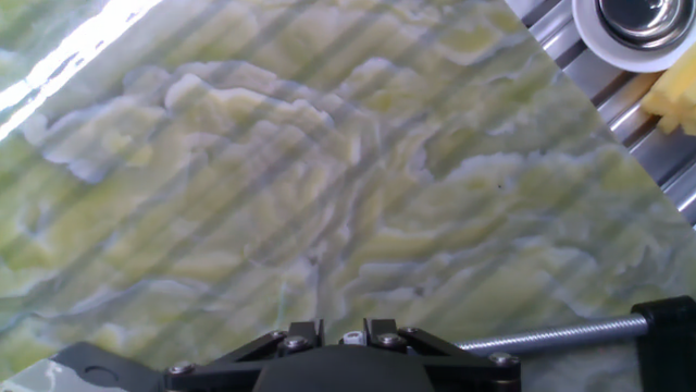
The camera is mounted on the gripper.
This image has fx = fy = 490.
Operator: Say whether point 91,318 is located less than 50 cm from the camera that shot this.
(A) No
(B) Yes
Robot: (B) Yes
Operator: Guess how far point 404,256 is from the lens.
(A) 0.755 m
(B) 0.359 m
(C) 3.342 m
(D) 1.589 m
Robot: (B) 0.359 m
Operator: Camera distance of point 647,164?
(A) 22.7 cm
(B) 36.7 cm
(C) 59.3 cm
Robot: (B) 36.7 cm
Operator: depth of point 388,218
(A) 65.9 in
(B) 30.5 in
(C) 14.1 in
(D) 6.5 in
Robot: (C) 14.1 in
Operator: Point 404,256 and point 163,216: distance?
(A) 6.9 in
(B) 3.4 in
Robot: (A) 6.9 in
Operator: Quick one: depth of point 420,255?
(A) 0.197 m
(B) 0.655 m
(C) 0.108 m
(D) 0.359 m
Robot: (D) 0.359 m
